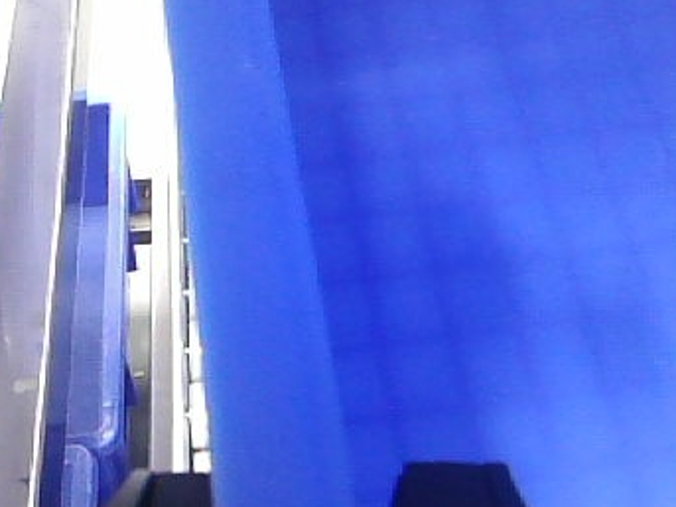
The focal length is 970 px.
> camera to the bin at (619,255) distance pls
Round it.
Approximately 29 cm
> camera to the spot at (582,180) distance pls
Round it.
Approximately 31 cm
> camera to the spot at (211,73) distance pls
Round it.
Approximately 14 cm
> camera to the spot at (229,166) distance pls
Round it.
Approximately 13 cm
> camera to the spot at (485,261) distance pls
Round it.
Approximately 29 cm
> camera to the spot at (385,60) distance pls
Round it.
Approximately 33 cm
